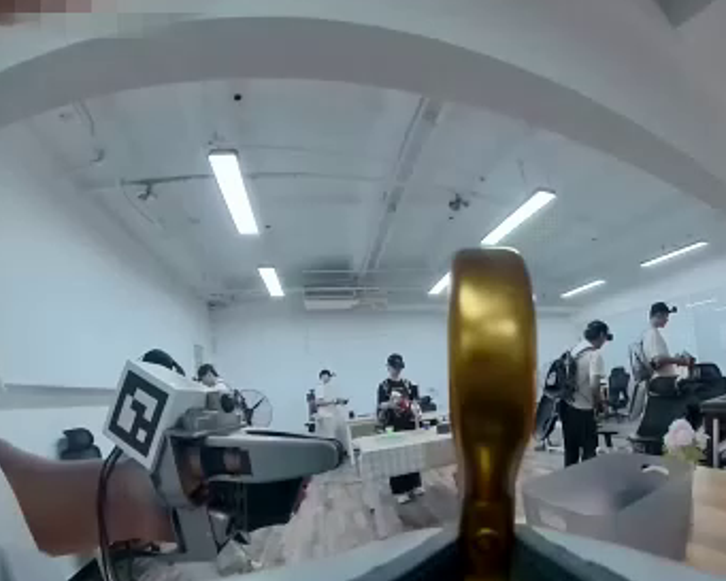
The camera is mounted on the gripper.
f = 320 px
Depth to the surface at (307,292), please. I need it in cm. Say it as you would aloud. -> six hundred two centimetres
How far does the surface at (539,235) lie from the point of view of this shot in cm? Say it as you would aloud. -> four hundred eighty-one centimetres
Now find how far the surface at (328,245) is from the surface at (499,369). I need it in cm. Say it as you would aloud. -> five hundred nine centimetres
From where this photo was taken, how far away is the surface at (399,260) in cm? Say it as you would aloud. -> five hundred seventy-eight centimetres
Checking: how far is the surface at (399,260) from the surface at (307,292) in cm? Say it as you would aloud. -> one hundred sixty-nine centimetres
I want to know how far the surface at (567,192) is from the camera. I need it in cm. Say it as you would aloud. -> three hundred seventy-four centimetres
What's the 3D distance the surface at (567,192) to the surface at (539,235) in cm? Say it as you would aloud. -> one hundred seventeen centimetres
From this vantage point, how far off is the surface at (661,382) in cm? Say it as you would aloud. -> one hundred seventy-five centimetres
